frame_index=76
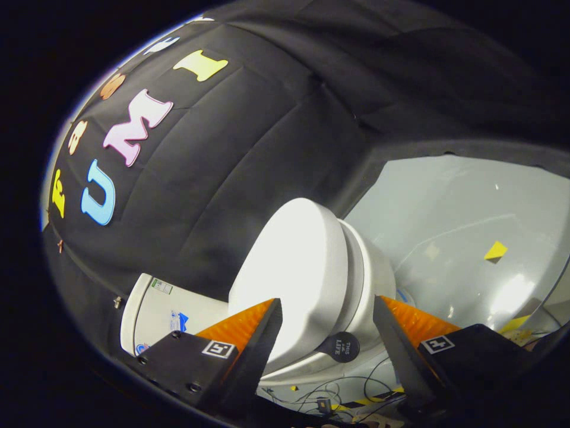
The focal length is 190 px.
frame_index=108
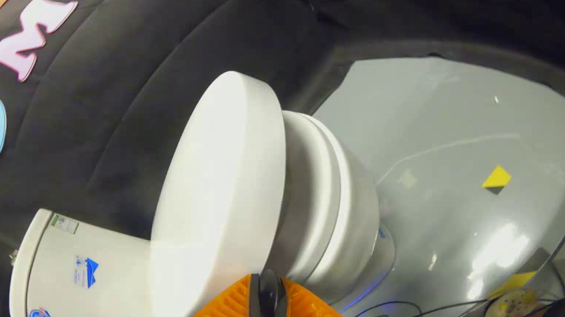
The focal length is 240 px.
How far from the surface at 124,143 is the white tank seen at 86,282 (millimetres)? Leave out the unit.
518
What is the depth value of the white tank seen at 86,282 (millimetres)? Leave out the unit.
232
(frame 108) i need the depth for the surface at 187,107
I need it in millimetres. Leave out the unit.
663
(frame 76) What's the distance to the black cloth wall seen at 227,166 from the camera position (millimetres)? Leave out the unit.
683
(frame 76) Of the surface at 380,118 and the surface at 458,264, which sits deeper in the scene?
surface at 380,118
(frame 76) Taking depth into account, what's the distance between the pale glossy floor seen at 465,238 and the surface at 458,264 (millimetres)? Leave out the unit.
66
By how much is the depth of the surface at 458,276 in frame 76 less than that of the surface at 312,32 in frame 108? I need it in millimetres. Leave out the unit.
460
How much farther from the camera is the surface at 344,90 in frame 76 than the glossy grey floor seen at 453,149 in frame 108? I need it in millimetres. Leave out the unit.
253
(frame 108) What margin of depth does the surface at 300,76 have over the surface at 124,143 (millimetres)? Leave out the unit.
126
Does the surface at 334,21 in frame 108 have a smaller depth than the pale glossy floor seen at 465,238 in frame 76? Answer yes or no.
no
